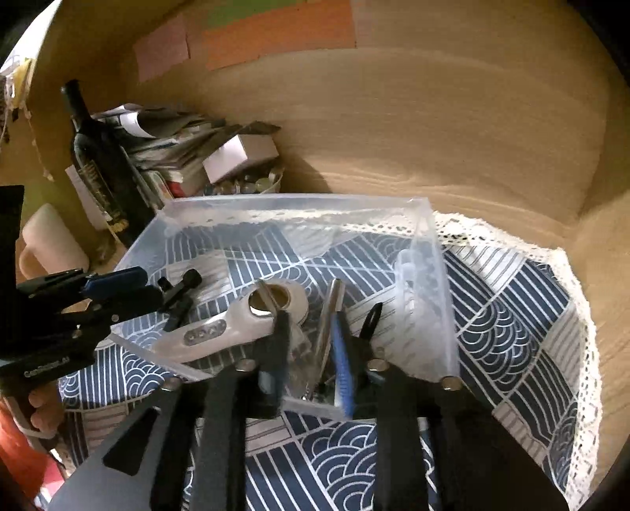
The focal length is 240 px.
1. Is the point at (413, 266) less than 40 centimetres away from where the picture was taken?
yep
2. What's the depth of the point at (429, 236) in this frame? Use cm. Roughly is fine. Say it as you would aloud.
fifteen centimetres
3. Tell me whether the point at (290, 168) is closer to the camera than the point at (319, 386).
nope
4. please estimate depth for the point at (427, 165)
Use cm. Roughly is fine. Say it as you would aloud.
twenty-four centimetres
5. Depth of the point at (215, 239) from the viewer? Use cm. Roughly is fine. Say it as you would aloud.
twenty-eight centimetres
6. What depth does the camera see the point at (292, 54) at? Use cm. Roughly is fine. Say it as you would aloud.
twenty centimetres
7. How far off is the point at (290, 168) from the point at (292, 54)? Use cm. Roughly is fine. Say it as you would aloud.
sixteen centimetres
